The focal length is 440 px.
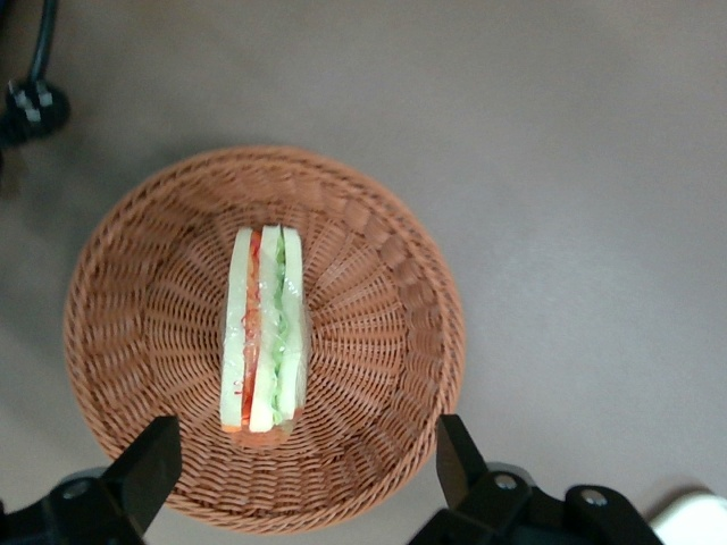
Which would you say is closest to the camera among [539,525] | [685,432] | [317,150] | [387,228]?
[539,525]

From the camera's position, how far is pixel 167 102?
0.351 metres

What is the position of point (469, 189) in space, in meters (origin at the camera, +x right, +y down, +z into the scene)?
(0.085, -0.074, 0.362)

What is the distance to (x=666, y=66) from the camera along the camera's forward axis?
0.350 meters

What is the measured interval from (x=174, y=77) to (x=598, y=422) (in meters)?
0.462

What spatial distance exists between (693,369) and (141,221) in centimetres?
47.0

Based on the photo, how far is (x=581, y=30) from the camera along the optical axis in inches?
13.64

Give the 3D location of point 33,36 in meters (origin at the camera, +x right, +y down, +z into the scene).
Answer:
(-0.260, -0.189, 0.344)

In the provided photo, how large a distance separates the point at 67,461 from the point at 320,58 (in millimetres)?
411

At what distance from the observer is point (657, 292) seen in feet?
1.228

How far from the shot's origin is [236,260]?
30.2 centimetres

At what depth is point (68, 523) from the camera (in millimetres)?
88

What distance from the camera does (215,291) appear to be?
0.362 meters

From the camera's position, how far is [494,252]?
0.369m

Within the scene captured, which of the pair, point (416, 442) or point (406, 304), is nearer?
point (416, 442)

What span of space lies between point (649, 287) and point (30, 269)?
0.524 metres

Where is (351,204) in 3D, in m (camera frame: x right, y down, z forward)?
(-0.011, -0.055, 0.327)

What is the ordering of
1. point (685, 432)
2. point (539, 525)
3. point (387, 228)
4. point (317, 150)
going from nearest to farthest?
point (539, 525) < point (387, 228) < point (317, 150) < point (685, 432)

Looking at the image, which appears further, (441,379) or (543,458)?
(543,458)

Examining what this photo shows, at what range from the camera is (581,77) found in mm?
351

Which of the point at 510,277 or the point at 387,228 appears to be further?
the point at 510,277

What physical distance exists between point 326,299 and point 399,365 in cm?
8.3

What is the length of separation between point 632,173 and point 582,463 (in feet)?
0.845
